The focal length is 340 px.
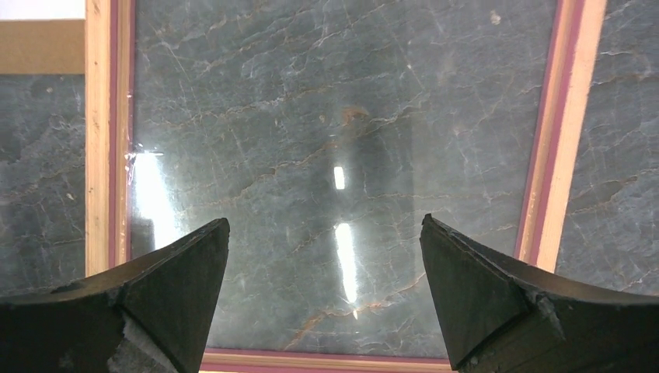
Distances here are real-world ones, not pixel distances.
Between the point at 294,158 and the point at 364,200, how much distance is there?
0.061 metres

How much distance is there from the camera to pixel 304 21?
23.3 centimetres

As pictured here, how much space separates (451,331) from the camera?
0.113 m

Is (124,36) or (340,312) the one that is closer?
(124,36)

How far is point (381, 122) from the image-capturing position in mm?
246

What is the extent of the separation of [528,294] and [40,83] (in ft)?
0.990

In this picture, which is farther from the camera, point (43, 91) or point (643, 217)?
point (643, 217)

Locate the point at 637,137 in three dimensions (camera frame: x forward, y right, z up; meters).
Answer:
(0.260, 0.242, 0.039)

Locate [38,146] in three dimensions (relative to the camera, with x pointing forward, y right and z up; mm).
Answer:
(234, -204, 29)

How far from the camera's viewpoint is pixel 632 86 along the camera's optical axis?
25.4cm

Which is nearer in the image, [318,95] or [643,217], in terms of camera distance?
[318,95]

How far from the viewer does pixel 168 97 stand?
235 millimetres

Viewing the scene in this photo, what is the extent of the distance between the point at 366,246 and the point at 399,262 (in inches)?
1.16

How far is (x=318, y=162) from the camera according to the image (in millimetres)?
247

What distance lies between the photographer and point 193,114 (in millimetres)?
237

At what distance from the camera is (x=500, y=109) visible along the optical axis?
25.0 centimetres

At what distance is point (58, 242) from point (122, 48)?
14.8cm
